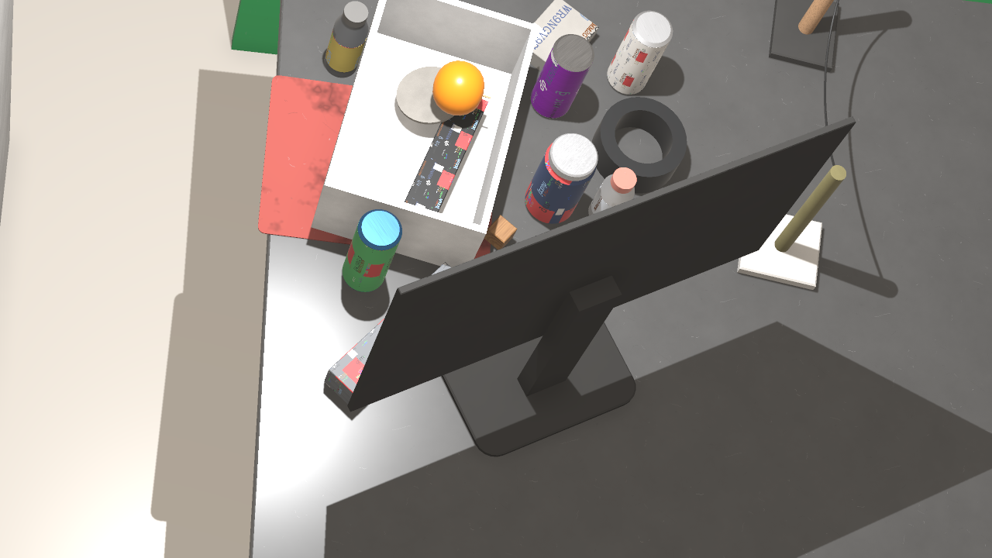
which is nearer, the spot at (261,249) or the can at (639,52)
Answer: the can at (639,52)
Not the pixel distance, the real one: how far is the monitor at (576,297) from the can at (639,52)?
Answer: 1.5 ft
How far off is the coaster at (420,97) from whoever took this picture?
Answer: 9.3 ft
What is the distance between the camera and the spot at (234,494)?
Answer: 11.1 ft
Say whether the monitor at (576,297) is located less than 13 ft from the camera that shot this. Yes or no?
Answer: yes
